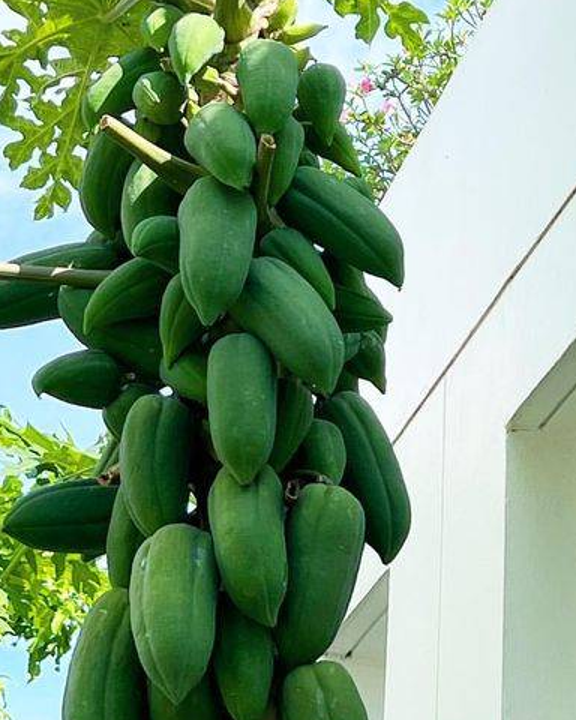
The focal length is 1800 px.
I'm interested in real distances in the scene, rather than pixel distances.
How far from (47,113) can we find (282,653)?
5.03 ft

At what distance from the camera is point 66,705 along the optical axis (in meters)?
1.59

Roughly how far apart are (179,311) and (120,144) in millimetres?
223

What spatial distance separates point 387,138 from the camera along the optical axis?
310 inches

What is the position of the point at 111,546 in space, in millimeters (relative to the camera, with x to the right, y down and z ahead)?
(-166, 175, 1701)

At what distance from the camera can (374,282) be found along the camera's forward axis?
371 centimetres

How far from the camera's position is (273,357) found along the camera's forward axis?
5.28 ft

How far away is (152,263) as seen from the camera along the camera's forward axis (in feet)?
5.63

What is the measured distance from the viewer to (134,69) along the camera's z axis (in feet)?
6.30

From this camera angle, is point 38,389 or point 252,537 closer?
point 252,537

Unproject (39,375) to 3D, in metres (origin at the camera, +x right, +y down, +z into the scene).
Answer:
(-0.25, 0.02, 1.81)

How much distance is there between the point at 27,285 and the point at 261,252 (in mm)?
357

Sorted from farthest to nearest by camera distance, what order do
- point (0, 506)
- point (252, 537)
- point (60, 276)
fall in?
point (0, 506) > point (60, 276) > point (252, 537)

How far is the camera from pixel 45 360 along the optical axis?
1820mm

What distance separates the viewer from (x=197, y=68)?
173 centimetres

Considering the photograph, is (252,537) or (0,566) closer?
(252,537)

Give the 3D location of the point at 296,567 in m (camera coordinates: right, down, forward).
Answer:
(0.01, 0.18, 1.55)

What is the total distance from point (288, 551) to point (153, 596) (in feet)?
0.47

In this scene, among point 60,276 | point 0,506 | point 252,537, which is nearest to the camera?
point 252,537

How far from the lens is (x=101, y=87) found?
192 cm

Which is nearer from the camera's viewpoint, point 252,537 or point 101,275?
point 252,537

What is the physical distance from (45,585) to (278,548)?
312cm

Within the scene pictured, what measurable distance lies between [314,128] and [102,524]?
463 mm
